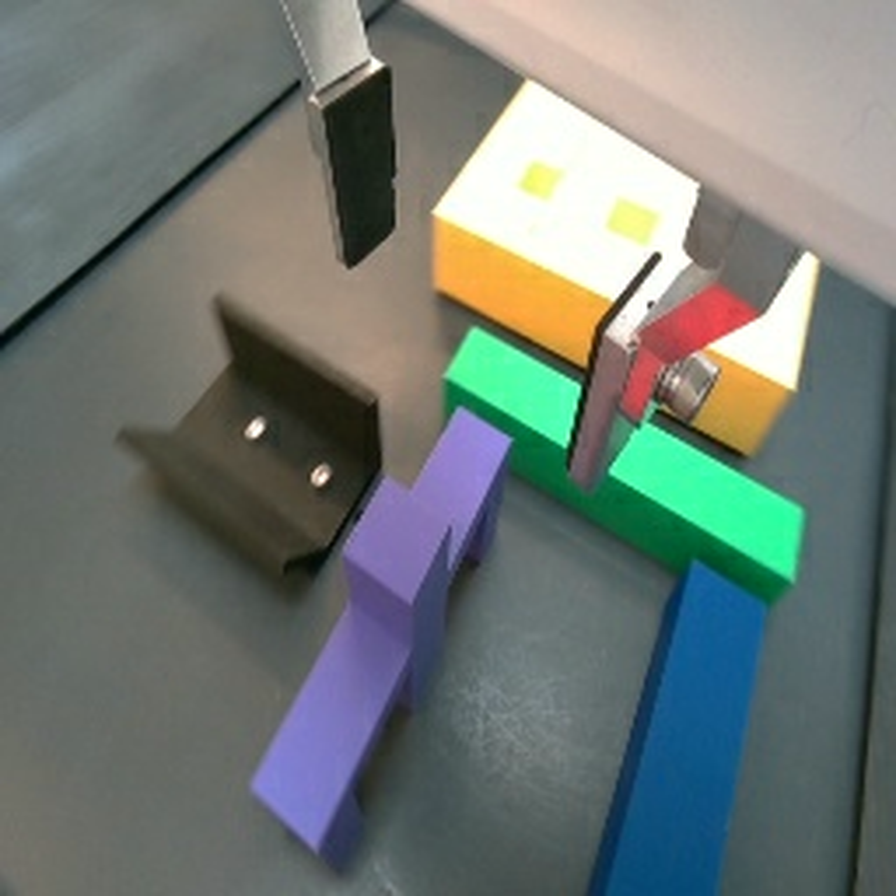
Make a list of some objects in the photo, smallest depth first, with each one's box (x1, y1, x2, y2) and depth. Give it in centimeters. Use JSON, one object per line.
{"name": "purple block", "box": [252, 609, 410, 868], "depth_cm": 19.5}
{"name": "purple block", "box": [343, 480, 448, 707], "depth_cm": 19.9}
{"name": "blue block", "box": [588, 564, 766, 896], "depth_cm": 21.7}
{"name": "purple block", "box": [413, 410, 511, 574], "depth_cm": 25.4}
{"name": "green block", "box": [444, 329, 805, 602], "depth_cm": 28.8}
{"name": "black metal bracket", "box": [119, 298, 382, 574], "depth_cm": 33.3}
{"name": "yellow and white box", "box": [434, 84, 819, 455], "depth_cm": 36.7}

